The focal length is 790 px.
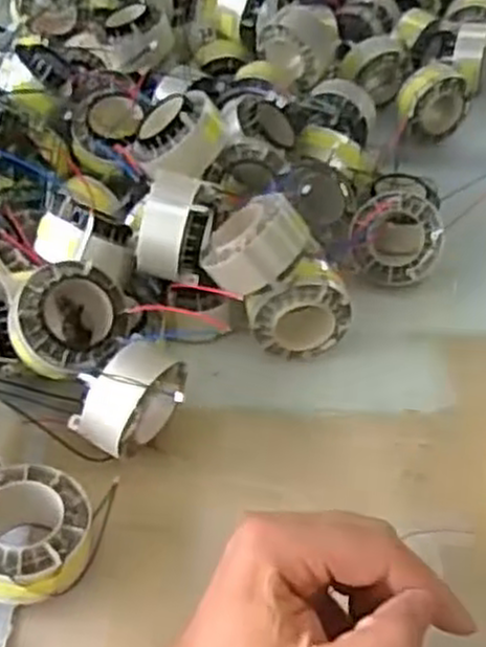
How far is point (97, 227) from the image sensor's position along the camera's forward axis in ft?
1.642

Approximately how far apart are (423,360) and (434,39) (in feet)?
1.401

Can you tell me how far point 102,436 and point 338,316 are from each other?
0.575 feet

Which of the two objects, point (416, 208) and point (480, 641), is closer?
point (480, 641)

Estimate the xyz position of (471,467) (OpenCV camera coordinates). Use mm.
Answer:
(137, 86, 476)

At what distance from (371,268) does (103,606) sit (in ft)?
1.013

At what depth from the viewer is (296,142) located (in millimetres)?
650

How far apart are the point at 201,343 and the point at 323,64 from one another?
1.035 ft

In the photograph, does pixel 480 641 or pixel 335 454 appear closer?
pixel 480 641

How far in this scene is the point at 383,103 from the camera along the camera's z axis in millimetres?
781

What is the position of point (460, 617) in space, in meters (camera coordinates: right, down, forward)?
(0.083, 0.113, 0.302)

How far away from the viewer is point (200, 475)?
47.3 centimetres

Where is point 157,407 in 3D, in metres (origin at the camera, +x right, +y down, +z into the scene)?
(-0.049, 0.048, 0.451)

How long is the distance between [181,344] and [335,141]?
0.738ft

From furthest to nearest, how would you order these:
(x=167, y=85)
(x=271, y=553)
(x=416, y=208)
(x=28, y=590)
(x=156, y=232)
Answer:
1. (x=167, y=85)
2. (x=416, y=208)
3. (x=156, y=232)
4. (x=28, y=590)
5. (x=271, y=553)

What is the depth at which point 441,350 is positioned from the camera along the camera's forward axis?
0.550 meters

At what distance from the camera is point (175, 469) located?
47.4 cm

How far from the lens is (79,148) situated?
23.33 inches

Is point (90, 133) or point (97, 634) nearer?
point (97, 634)

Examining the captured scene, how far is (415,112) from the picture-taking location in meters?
0.727

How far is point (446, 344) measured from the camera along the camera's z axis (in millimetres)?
557

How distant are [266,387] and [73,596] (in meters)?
0.188

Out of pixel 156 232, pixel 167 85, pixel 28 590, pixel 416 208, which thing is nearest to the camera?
pixel 28 590
